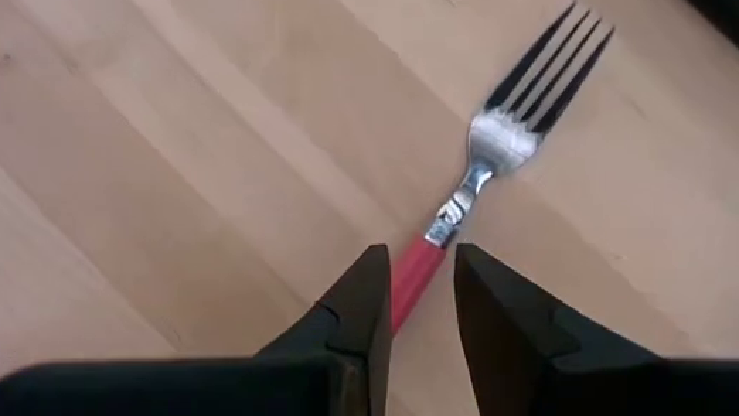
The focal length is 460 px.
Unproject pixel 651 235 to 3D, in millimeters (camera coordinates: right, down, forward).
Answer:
(112, 11, 181)

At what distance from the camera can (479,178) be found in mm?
179

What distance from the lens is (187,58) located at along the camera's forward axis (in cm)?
18.5

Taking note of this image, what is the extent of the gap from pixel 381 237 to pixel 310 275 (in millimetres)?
31

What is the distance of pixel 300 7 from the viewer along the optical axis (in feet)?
0.609

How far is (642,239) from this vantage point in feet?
0.594

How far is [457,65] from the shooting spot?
0.184 meters

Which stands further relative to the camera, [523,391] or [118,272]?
[118,272]

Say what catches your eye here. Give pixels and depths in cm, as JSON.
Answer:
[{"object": "worktop", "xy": [139, 115], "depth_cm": 18.4}, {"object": "loose fork", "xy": [491, 173], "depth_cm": 18.0}]

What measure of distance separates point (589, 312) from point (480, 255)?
10.6 centimetres

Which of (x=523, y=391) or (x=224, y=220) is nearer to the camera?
(x=523, y=391)

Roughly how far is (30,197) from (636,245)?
0.241 meters

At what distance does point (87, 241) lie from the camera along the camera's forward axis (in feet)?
0.595

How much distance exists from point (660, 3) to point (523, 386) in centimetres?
18.8

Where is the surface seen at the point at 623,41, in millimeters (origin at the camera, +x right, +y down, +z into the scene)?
(104, -68, 185)

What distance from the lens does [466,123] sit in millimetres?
183

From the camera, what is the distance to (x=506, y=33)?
18.5cm
